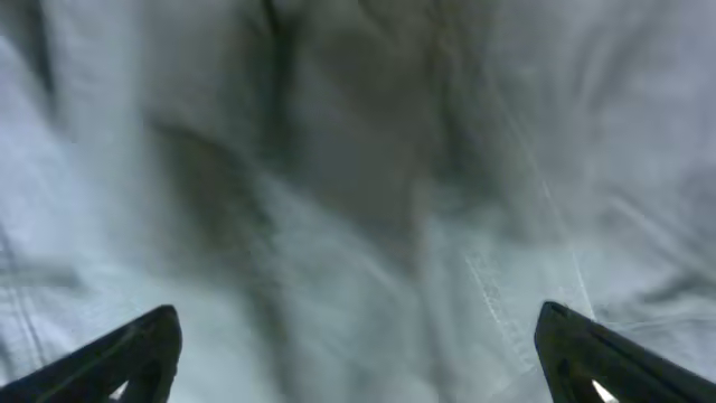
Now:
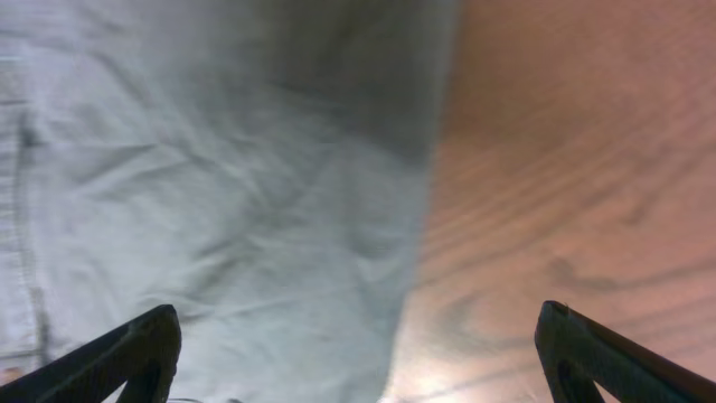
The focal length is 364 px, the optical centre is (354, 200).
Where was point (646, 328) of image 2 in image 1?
out of view
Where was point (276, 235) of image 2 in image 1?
out of view
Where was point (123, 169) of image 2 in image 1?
hidden
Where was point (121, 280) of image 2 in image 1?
out of view
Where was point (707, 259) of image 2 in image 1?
out of view
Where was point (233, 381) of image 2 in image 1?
out of view
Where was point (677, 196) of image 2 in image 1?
out of view
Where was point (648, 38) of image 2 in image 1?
out of view
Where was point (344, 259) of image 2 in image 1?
out of view
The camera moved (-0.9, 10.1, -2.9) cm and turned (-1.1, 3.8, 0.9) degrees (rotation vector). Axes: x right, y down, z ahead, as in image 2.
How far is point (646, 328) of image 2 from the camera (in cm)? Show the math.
Match in image 1: out of view, so can't triangulate
Depth ≈ 22.1 cm
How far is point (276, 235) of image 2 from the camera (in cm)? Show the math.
Match in image 1: out of view, so can't triangulate
Depth ≈ 20.7 cm
